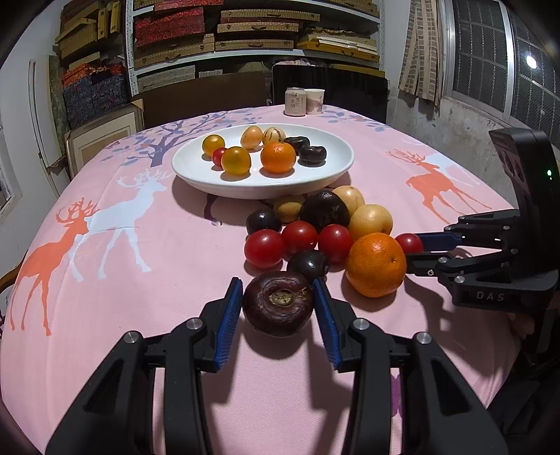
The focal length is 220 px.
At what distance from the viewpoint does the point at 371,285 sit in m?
0.132

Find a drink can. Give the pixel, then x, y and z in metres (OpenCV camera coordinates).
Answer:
(295, 102), at (0.055, -0.382, 0.557)

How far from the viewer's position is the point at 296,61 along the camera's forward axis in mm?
1178

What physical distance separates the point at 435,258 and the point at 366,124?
53.0 cm

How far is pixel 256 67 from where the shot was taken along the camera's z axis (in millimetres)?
1182

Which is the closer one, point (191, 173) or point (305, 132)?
point (191, 173)

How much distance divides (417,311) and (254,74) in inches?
59.45

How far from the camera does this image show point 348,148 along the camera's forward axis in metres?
0.280

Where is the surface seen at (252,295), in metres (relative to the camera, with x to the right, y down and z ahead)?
(-0.013, 0.036, 0.115)

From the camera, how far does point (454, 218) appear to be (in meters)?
0.219

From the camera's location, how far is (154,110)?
1055 millimetres

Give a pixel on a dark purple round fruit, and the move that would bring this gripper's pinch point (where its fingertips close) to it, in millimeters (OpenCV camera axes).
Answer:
(278,303), offset (1, 5, -19)

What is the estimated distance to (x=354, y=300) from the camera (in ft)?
0.482

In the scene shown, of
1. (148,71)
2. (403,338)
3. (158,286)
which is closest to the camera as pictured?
(403,338)

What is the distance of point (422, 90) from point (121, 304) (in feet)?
5.859

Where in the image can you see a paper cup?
(314,102)

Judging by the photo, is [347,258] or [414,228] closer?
[347,258]

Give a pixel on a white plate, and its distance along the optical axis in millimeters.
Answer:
[263,191], 201 millimeters

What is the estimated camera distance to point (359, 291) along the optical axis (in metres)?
0.139

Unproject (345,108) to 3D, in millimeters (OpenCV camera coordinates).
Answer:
(521, -919, 1376)

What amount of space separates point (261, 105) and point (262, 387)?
4.962ft
